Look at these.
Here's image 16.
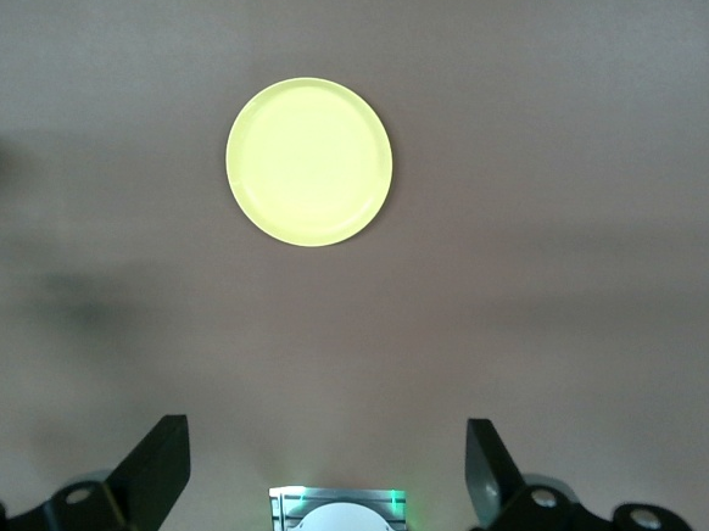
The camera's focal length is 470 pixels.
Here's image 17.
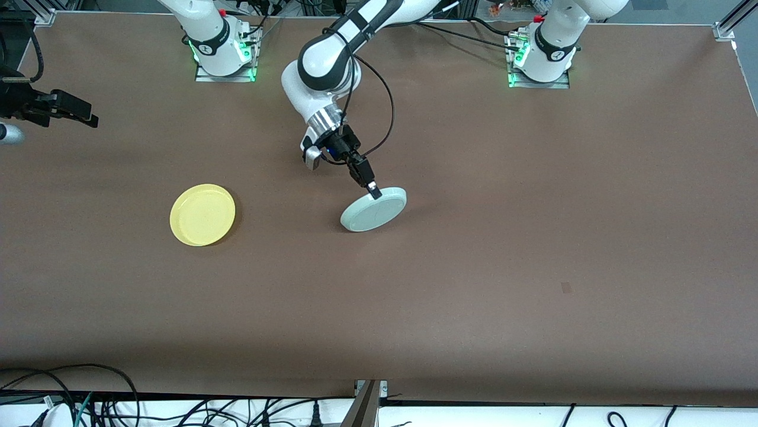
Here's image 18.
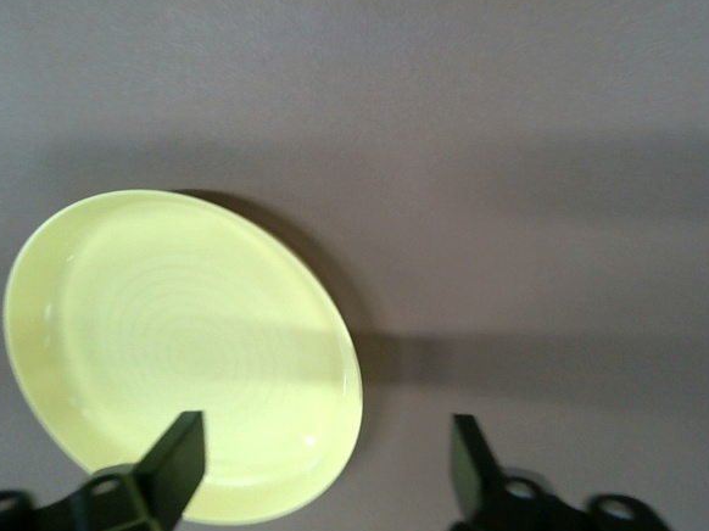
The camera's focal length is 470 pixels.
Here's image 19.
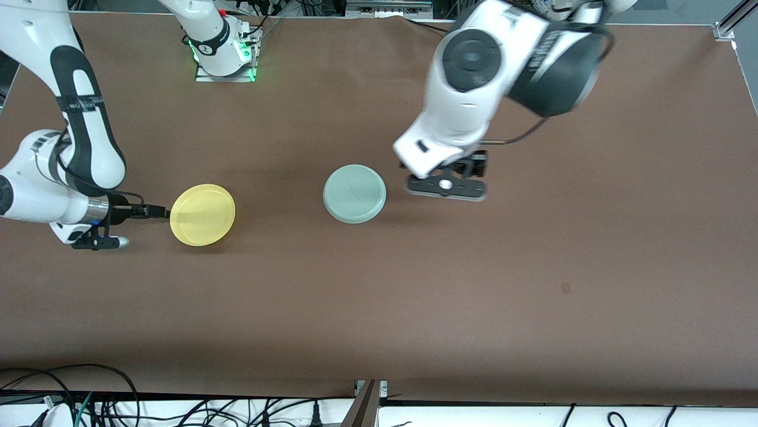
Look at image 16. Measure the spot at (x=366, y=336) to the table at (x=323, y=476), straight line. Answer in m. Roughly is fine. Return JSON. {"answer_m": 0.23}
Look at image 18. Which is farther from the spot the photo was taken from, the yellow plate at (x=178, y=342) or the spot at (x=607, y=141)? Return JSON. {"answer": "yellow plate at (x=178, y=342)"}
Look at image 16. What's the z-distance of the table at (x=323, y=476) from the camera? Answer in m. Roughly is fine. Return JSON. {"answer_m": 0.67}
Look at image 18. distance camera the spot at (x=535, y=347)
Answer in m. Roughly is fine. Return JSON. {"answer_m": 0.21}
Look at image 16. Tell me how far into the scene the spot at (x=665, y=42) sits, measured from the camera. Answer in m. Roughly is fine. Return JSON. {"answer_m": 0.48}
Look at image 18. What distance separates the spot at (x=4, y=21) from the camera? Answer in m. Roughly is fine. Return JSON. {"answer_m": 0.20}
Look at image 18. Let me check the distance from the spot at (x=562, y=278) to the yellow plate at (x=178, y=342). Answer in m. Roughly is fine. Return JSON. {"answer_m": 0.19}
